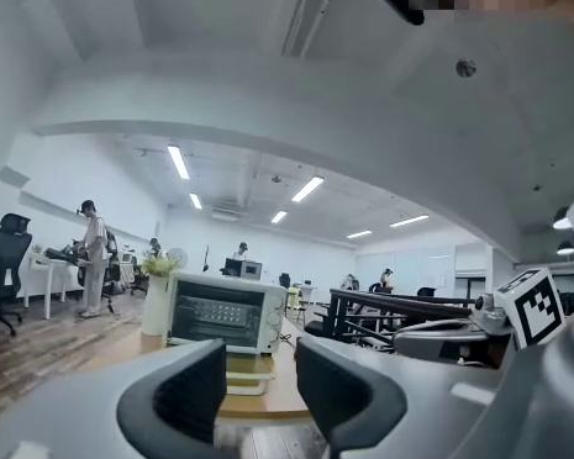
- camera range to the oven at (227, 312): 0.6 metres
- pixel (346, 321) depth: 1.3 metres
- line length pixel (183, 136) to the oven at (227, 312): 1.6 metres
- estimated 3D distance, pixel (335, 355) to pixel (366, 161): 2.1 metres
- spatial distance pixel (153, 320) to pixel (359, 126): 2.3 metres
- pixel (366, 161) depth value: 1.8 metres
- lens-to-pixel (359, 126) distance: 1.9 metres
